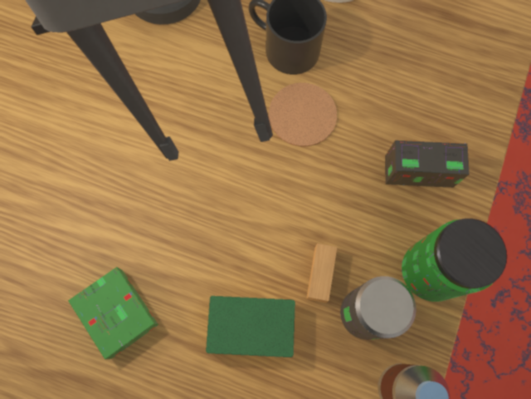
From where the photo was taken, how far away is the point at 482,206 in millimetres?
733

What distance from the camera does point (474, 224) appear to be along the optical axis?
579 mm

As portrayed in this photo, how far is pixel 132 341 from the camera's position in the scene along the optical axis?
2.167ft

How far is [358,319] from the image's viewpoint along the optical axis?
579mm

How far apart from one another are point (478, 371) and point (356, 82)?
918 millimetres

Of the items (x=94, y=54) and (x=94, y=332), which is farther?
(x=94, y=332)

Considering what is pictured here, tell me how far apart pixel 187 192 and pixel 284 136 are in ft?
0.516

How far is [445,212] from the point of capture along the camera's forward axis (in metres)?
0.730

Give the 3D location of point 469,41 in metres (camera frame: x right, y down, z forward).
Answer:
(0.307, -0.239, 0.803)

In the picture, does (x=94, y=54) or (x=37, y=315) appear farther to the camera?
(x=37, y=315)

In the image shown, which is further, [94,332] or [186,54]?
[186,54]

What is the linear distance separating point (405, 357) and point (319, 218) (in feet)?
0.689

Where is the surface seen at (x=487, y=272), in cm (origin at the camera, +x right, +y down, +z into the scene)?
(23.6, 7.7, 56.5)

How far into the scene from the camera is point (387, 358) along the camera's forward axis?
67.7cm

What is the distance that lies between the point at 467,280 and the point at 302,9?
437mm

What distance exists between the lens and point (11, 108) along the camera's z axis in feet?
2.509

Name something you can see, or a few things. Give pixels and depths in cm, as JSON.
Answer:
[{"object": "can", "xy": [378, 309], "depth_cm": 57.4}, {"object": "jar", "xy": [455, 260], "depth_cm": 56.8}]

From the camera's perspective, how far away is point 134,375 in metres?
0.669
